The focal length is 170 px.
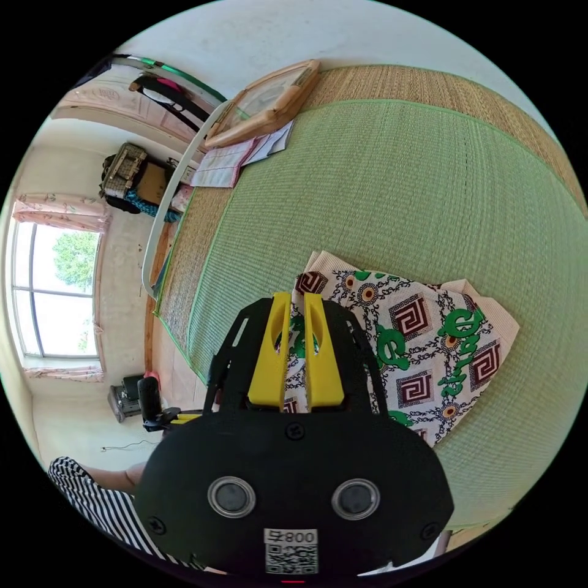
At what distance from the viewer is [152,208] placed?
1.531 meters
